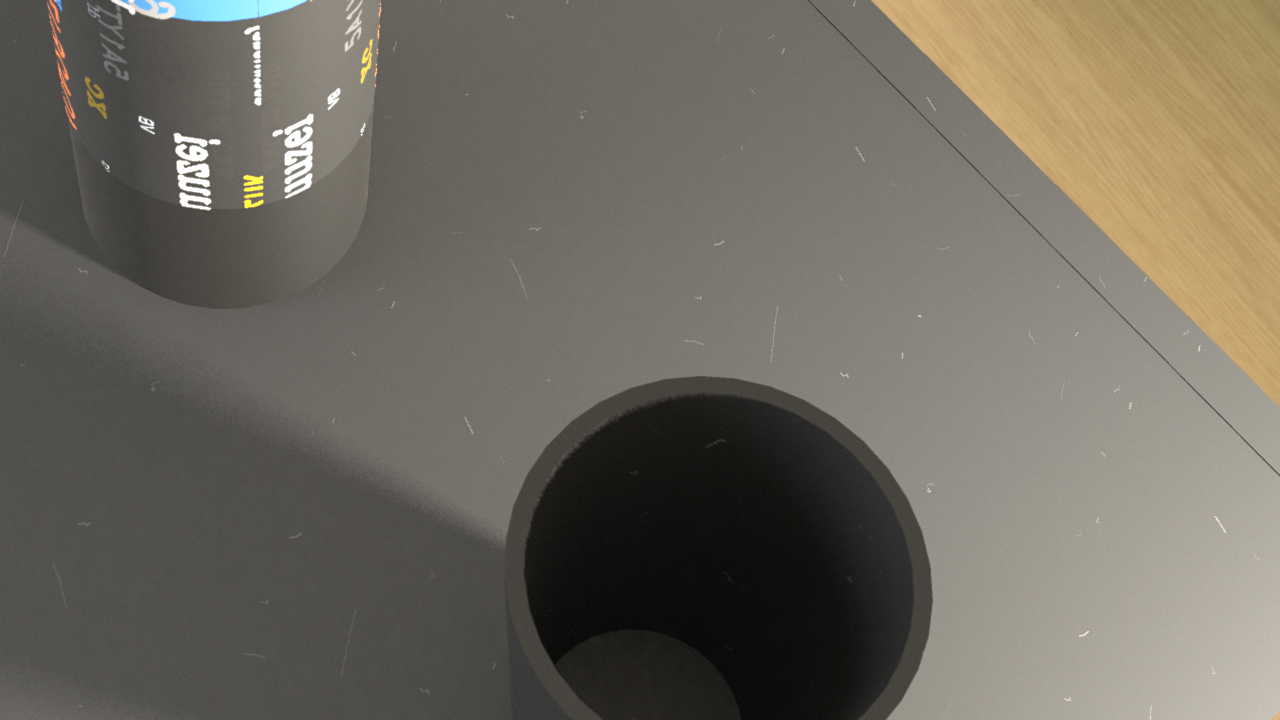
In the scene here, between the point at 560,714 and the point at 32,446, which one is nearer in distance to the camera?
the point at 560,714

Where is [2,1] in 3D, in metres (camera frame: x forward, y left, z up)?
(0.446, 0.140, 0.079)

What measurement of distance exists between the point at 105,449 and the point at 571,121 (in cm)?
12.6

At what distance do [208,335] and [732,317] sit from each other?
0.362 ft

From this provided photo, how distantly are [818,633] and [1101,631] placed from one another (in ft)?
0.293

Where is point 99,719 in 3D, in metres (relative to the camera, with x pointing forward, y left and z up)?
(0.378, 0.100, -0.067)

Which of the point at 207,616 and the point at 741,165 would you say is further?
the point at 741,165

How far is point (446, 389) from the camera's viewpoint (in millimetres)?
420

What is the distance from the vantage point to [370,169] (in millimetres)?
441

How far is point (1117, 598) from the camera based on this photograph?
16.59 inches

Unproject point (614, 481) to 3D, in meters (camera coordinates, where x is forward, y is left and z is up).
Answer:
(0.343, 0.004, -0.021)

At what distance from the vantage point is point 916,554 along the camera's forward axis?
0.320m

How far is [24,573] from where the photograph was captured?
0.388m

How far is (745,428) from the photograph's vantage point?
13.19 inches

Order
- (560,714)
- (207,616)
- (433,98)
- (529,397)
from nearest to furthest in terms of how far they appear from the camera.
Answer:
(560,714), (207,616), (529,397), (433,98)

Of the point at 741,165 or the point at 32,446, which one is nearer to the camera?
the point at 32,446

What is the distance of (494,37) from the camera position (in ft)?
1.514

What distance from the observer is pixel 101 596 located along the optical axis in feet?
1.275

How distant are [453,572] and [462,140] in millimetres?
101

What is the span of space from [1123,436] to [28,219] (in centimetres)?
23.7

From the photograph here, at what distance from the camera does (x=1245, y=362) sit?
5.642 ft

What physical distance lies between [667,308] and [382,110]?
0.254 ft

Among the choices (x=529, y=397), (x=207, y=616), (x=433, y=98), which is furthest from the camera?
(x=433, y=98)
